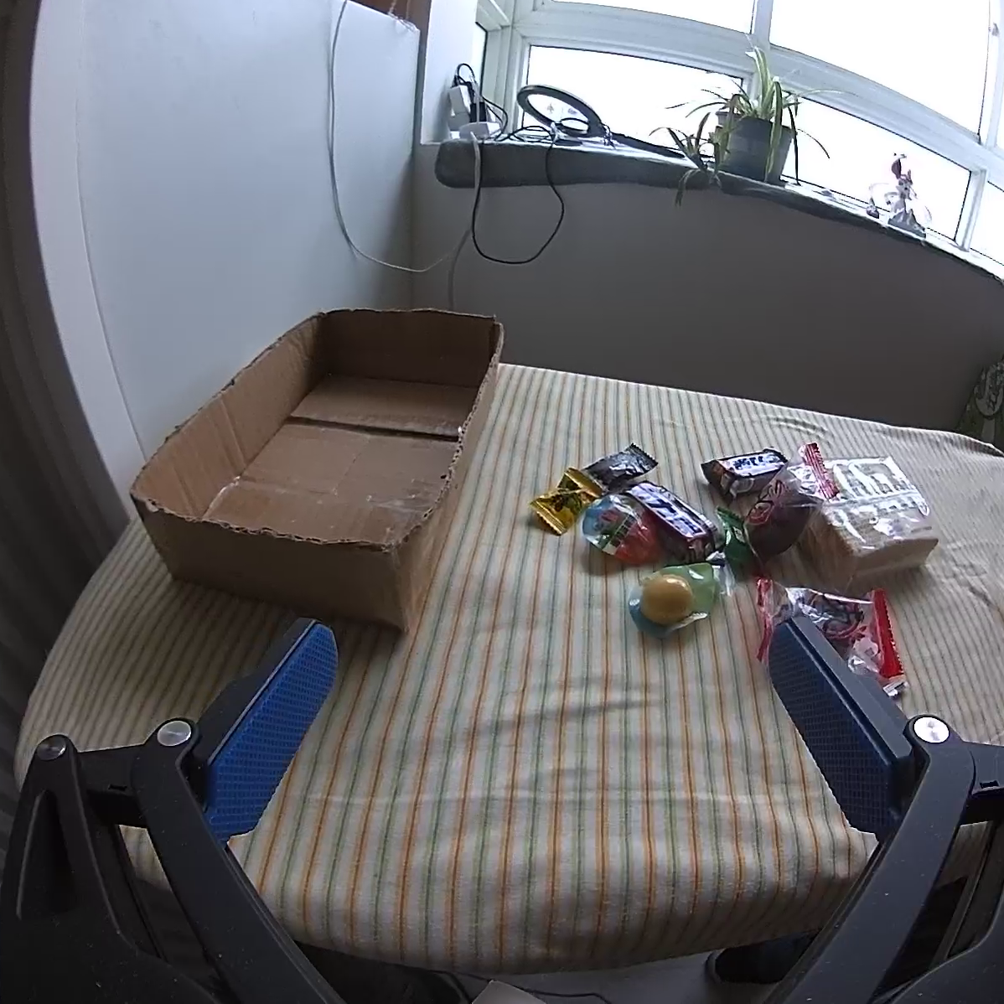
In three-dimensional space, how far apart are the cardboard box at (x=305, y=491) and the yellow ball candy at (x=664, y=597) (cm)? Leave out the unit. 22.4
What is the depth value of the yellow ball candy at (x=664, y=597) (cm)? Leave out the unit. 24.8
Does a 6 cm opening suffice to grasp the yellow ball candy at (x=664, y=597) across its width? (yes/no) Yes.
